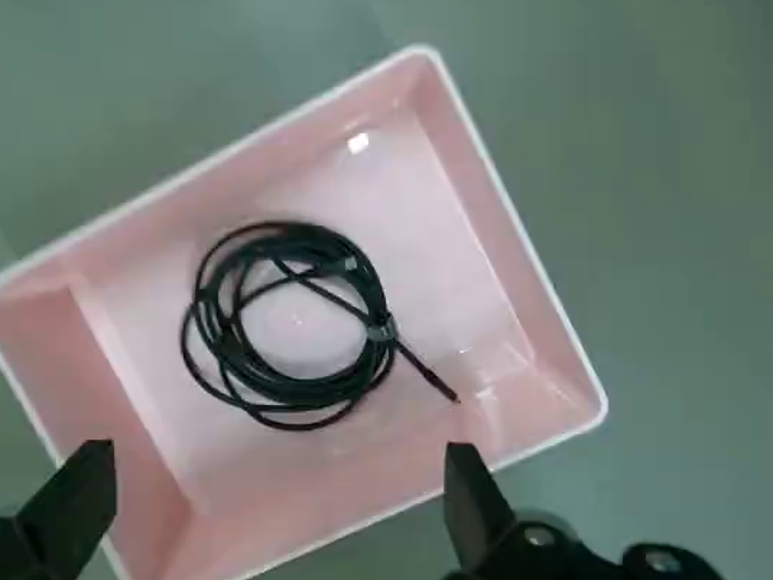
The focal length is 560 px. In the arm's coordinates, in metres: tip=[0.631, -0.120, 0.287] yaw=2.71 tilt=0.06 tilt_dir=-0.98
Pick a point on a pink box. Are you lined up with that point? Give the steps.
Pink box: pixel (383, 159)
Spot straight below the gripper: (327, 301)
Offset right in the picture ≈ 0.042 m
Offset up in the picture ≈ 0.105 m
Picture right, in the arm's axes = (cos(yaw), sin(yaw)) = (cos(2.71), sin(2.71)) = (-0.908, 0.418)
Picture up, in the arm's axes = (-sin(yaw), cos(yaw)) = (-0.418, -0.908)
Move = offset right · picture right + offset up · picture up = 0.042 · (-0.908, 0.418) + 0.105 · (-0.418, -0.908) = (-0.082, -0.078) m
New position = tip + move = (0.631, -0.120) + (-0.082, -0.078) = (0.549, -0.198) m
Length of the move = √((-0.082)² + (-0.078)²) = 0.113 m
Lined up (within 0.02 m)? 0.113 ≥ 0.02, so no
